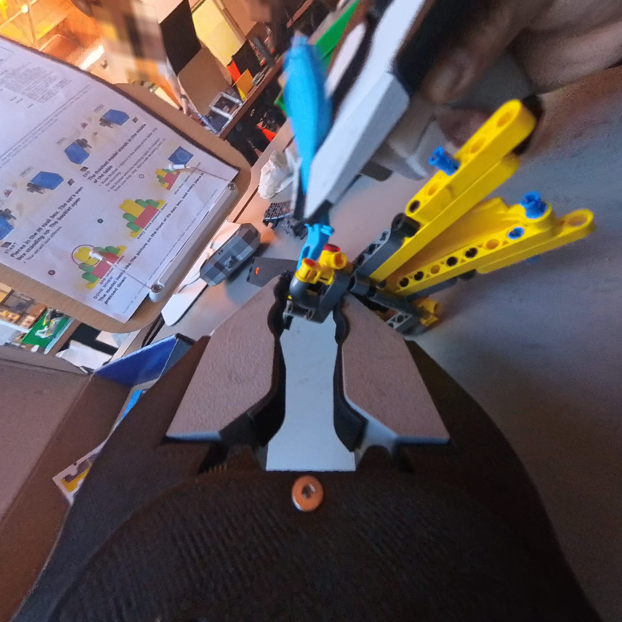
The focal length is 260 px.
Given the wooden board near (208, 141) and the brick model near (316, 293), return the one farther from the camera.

wooden board

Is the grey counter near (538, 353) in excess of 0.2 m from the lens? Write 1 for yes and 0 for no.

0

